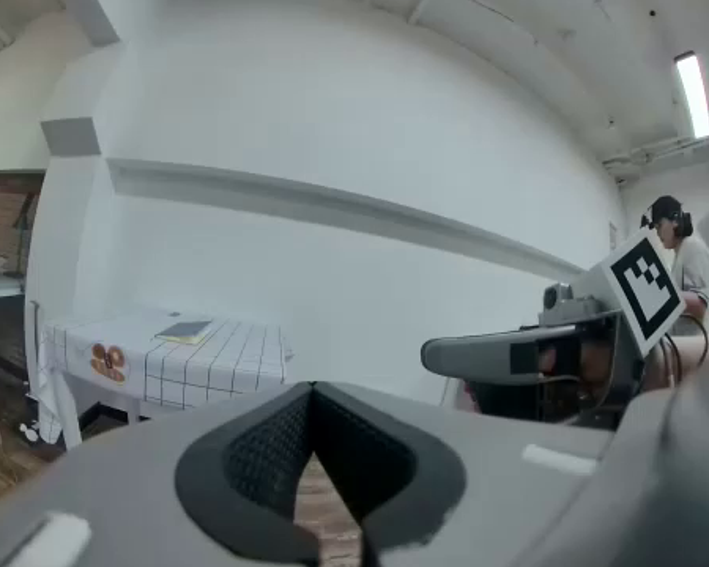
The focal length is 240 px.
<question>I'd like the distance from the camera to pixel 204,133. Give it in cm.</question>
<answer>87.4 centimeters</answer>
<question>what's the gap in depth from pixel 278,142 to pixel 382,189
Give it in cm.</question>
<answer>19.3 centimeters</answer>
<question>Which is nearer to us in this shot, pixel 281,266 or the notebook at 186,329?</question>
<answer>the notebook at 186,329</answer>
<question>What is the depth value of pixel 106,237 in cm?</question>
<answer>83.4 centimeters</answer>
<question>Checking: how far is pixel 278,142 from the notebook at 186,329 in cm?</question>
<answer>94.6 centimeters</answer>
<question>How far does pixel 281,266 sit from pixel 479,303 in cm?</question>
<answer>139.2 centimeters</answer>
<question>Taking depth into account, what's the distance between pixel 204,133 and pixel 106,237 in cm?</question>
<answer>76.8 centimeters</answer>
<question>In this photo, does pixel 202,167 lie less than 62 centimeters from the point the shot was taken from?</question>
<answer>nope</answer>
